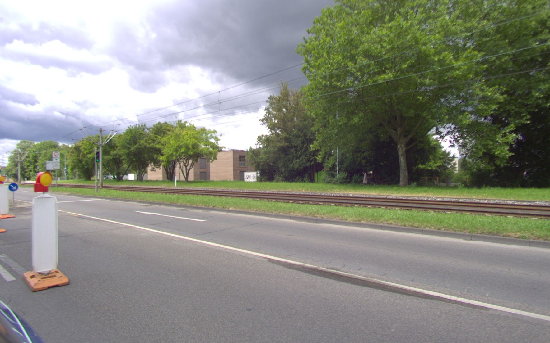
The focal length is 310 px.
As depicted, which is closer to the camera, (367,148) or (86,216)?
(86,216)

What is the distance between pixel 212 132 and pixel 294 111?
10.7m

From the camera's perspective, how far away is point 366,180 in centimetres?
3002

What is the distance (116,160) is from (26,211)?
3959cm

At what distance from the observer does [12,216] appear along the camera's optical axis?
36.1 ft

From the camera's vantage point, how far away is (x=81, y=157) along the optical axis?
5588cm

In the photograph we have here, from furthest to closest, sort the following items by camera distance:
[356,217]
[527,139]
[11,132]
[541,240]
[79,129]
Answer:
1. [79,129]
2. [527,139]
3. [11,132]
4. [356,217]
5. [541,240]

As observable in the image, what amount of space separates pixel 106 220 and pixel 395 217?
8809 millimetres

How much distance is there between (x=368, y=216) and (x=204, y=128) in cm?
3238

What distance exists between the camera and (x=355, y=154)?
32973mm

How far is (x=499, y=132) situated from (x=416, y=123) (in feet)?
17.4

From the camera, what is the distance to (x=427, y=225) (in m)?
7.81

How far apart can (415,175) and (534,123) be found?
10.4 metres

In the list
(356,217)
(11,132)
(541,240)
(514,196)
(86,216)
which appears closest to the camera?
(541,240)

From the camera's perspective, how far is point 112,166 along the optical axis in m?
61.0

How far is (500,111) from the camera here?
2298cm

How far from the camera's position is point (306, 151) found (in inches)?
1531

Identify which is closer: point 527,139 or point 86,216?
point 86,216

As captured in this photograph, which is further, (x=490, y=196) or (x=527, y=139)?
(x=527, y=139)

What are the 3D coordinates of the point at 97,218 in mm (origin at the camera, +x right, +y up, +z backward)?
(-5954, -1535, -10258)

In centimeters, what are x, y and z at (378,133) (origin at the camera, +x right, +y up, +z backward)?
(947, 338, -2867)

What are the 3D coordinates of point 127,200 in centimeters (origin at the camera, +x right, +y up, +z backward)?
(-845, -163, -1748)

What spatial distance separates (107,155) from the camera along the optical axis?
5534 cm
